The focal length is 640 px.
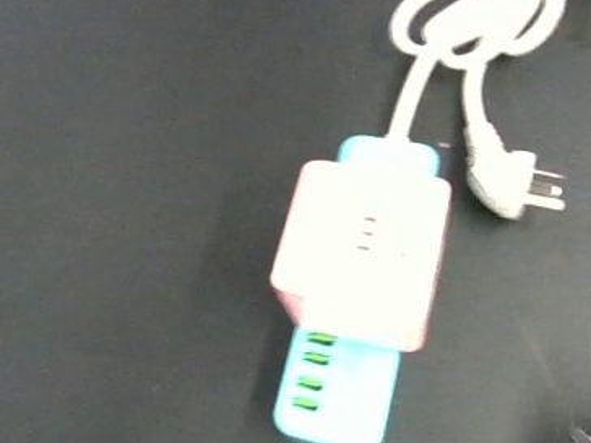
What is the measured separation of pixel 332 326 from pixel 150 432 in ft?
0.398

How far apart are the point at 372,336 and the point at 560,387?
0.109 meters

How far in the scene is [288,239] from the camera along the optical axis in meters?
0.259

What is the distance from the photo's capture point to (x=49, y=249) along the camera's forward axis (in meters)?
0.371

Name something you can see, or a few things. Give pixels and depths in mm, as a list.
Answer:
- teal socket strip [335,396]: 288 mm
- pink cube plug [362,255]: 251 mm

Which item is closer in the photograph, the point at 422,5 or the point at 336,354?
the point at 336,354

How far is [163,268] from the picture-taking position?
0.357m

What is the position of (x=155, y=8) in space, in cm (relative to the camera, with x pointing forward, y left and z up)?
(43.7, 9.6, 14.5)

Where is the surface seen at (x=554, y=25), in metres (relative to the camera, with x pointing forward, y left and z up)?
(0.389, -0.152, 0.115)

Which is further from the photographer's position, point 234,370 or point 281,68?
point 281,68

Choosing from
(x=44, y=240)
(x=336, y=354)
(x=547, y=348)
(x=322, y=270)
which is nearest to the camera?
(x=322, y=270)

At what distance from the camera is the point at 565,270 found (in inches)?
13.06

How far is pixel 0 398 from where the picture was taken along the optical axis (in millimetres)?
337

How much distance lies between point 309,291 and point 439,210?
60mm

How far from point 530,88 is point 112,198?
0.827 ft

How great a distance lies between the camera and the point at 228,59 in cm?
41.2

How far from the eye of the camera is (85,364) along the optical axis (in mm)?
340

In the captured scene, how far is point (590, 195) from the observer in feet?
1.138
